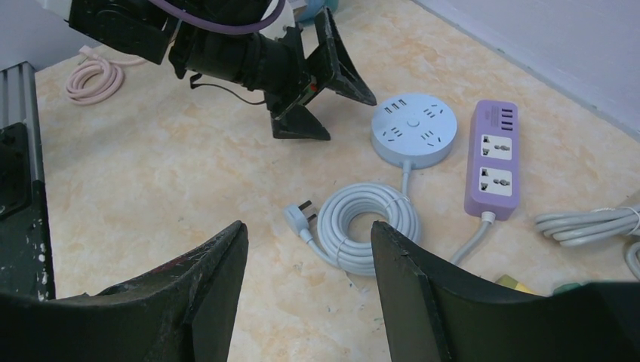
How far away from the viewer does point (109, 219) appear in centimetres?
43.8

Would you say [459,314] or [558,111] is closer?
[459,314]

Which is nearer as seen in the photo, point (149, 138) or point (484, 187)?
point (484, 187)

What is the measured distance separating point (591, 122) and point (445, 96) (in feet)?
0.613

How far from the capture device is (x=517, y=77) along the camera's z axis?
1.584 feet

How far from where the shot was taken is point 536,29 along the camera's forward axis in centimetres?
47.8

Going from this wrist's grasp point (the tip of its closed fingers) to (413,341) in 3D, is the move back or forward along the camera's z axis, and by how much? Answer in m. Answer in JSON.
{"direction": "back", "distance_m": 0.059}

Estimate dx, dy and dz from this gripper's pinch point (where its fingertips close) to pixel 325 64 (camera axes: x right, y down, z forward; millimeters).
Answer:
(9, -144, 190)

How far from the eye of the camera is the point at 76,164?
503 mm

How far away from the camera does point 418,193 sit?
1.314 ft

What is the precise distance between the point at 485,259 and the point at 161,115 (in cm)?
51.7

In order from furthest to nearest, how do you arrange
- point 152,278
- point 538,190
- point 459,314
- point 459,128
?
point 459,128
point 538,190
point 152,278
point 459,314

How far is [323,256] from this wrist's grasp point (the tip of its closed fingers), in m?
0.223

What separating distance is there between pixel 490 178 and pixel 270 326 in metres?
0.289

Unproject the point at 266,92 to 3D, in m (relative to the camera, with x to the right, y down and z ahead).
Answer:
(-0.061, -0.104, 0.374)

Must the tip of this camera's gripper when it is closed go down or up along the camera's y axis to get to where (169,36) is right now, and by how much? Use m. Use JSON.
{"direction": "up", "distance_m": 0.150}

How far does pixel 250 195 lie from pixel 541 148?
378mm

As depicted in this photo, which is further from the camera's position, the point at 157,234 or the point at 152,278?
the point at 157,234

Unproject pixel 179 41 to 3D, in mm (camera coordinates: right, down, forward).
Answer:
(-135, -136, 310)

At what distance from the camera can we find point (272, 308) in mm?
349

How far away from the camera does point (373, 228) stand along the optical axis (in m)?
0.145

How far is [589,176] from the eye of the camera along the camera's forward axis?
1.258ft

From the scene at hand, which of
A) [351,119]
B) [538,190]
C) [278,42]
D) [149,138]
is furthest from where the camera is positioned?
[149,138]

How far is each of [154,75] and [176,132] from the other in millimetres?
168

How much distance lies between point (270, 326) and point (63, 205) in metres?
0.358

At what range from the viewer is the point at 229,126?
0.503 m

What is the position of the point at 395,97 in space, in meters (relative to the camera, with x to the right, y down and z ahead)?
(0.103, -0.118, 0.451)
